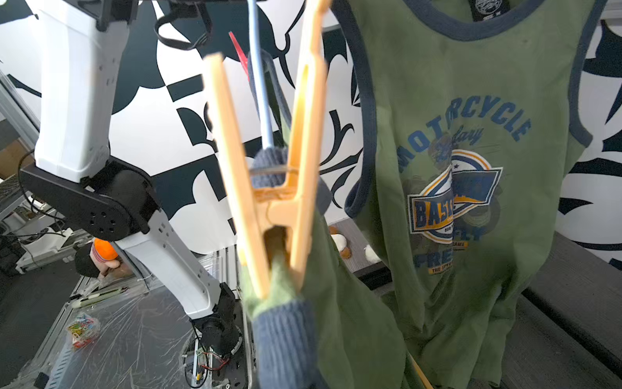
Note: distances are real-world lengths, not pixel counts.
distance between the spot at (111, 384) and the spot at (500, 90)	87.8cm
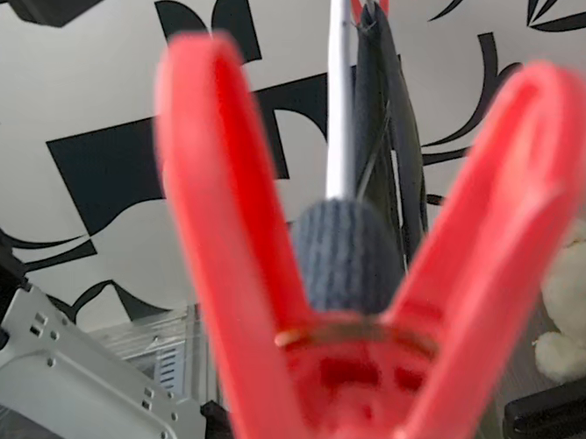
distance between the spot at (19, 314) and the spot at (89, 368)	6.6cm
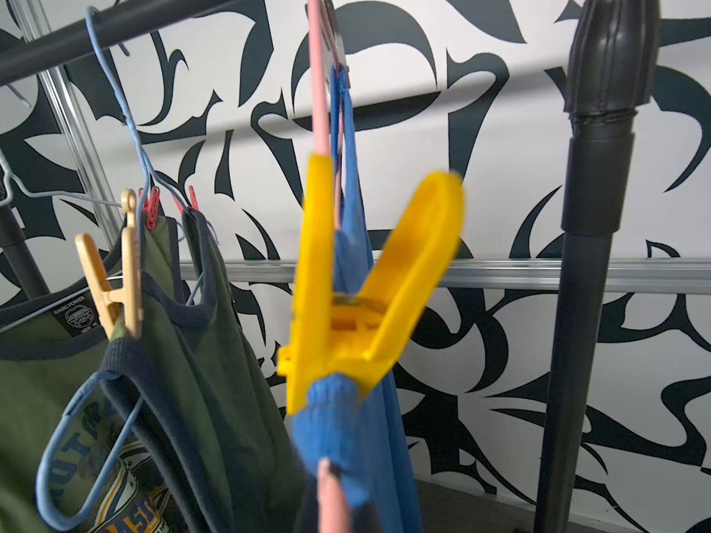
distance between the spot at (552, 28) and the spot at (381, 141)	21.9cm
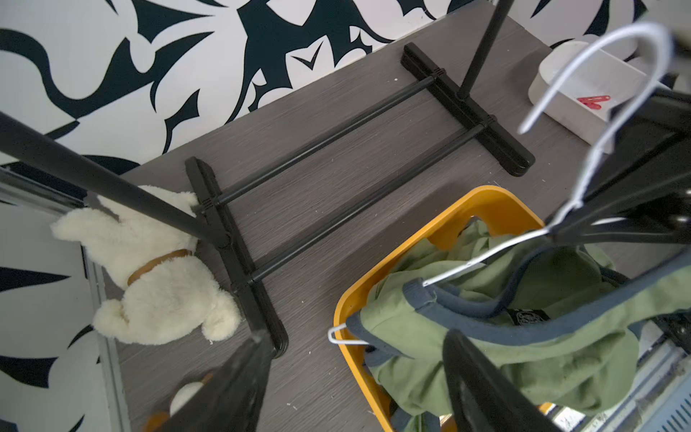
distance between the spot at (192, 27) and the spot at (416, 353)	56.4cm
